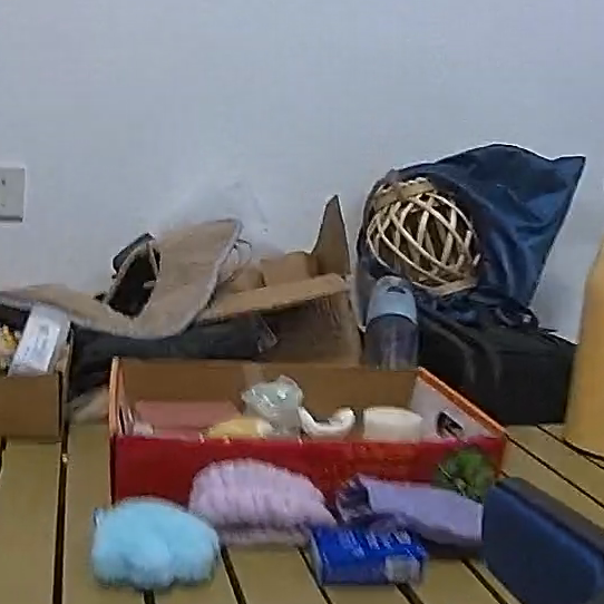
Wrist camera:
Prompt: If this photo were printed on thin paper and viewed from the back against a light, which side would the light blue fluffy ball be on, right or left?
Response: right

Prompt: Suppose the light blue fluffy ball gets carried past the blue packet at pixel column 364, row 554 to its far side. Would it go left or right across the image?
Response: right

Prompt: Suppose the image is cut in two down the middle and only the right piece is saved. Is the part of the purple cloth at pixel column 418, row 509 in the saved piece?
Response: yes

